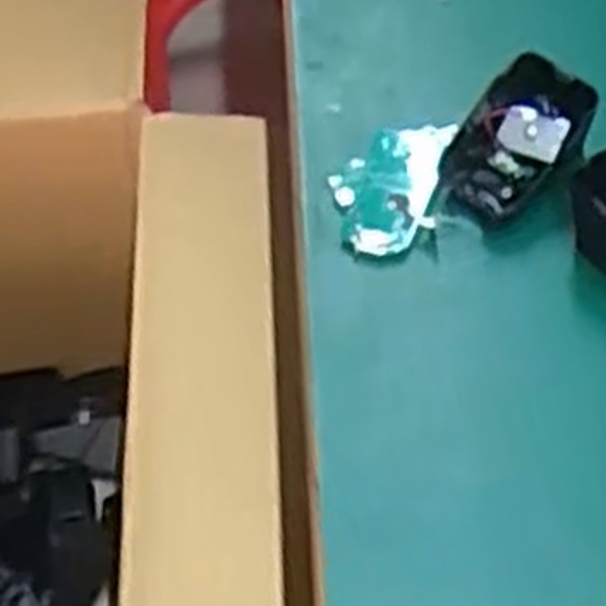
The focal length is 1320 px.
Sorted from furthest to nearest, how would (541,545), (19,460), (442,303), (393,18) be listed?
(19,460) → (393,18) → (442,303) → (541,545)

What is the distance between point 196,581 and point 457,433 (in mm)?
268

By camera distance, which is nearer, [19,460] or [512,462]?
[512,462]

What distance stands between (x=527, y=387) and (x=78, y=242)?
1.292 feet

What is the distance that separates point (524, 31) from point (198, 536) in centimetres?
32.6

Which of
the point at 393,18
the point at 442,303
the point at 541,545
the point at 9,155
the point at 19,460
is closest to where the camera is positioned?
the point at 541,545

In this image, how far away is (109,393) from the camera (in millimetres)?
970

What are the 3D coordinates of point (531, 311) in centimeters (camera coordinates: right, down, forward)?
(9.2, 0.4, 52.8)

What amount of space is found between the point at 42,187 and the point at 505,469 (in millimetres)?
397

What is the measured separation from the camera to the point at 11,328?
2.887ft

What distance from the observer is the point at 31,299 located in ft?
2.820

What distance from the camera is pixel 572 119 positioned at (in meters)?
0.543

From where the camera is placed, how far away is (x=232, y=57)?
1.562 m

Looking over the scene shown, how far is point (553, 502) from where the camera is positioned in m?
0.483

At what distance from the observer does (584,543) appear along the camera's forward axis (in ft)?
1.548

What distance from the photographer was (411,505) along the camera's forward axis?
486 mm

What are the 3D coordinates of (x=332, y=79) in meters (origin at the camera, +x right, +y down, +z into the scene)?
(0.013, -0.103, 0.607)

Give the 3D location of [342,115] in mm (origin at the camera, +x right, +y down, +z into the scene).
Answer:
(18, -85, 595)

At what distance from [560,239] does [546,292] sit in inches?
0.99

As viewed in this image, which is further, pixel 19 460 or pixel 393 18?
pixel 19 460

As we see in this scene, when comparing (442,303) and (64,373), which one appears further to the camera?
(64,373)

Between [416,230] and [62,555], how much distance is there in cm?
47.3

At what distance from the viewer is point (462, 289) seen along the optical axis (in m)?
0.541
